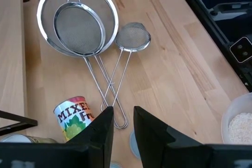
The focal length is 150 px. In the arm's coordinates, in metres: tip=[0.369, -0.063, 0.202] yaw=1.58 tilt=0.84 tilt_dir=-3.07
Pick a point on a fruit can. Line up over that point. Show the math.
Fruit can: pixel (72, 122)
Where the gripper would land: (122, 145)
Gap right in the picture ≈ -0.082 m
Gap up in the picture ≈ 0.030 m
Picture right, in the arm's axes = (cos(yaw), sin(yaw)) = (cos(1.58), sin(1.58)) = (-0.009, 1.000)
Picture up, in the arm's axes = (-sin(yaw), cos(yaw)) = (-1.000, -0.009)
Move = gap right × picture right + gap up × picture up = -0.082 × (-0.009, 1.000) + 0.030 × (-1.000, -0.009) = (-0.029, -0.082) m
New position = tip + move = (0.369, -0.063) + (-0.029, -0.082) = (0.340, -0.145) m
Length of the move = √((-0.029)² + (-0.082)²) = 0.087 m
Lined up before moving (within 0.02 m)? 0.087 ≥ 0.02, so no
